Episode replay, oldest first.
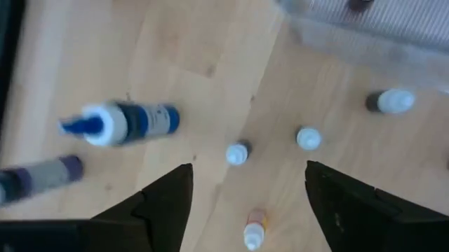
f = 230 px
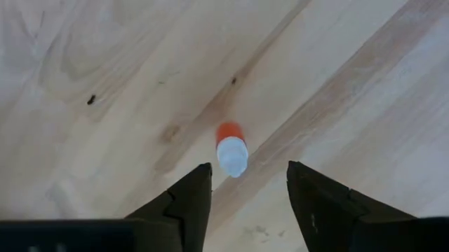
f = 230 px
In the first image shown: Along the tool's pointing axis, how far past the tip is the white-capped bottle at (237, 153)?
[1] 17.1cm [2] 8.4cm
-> 2
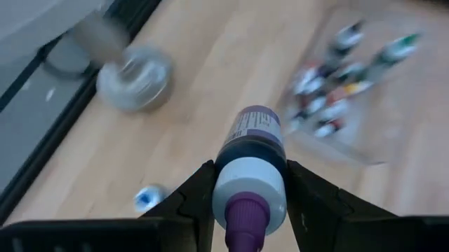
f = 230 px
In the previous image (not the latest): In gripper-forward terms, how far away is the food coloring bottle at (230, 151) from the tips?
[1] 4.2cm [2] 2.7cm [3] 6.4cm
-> 2
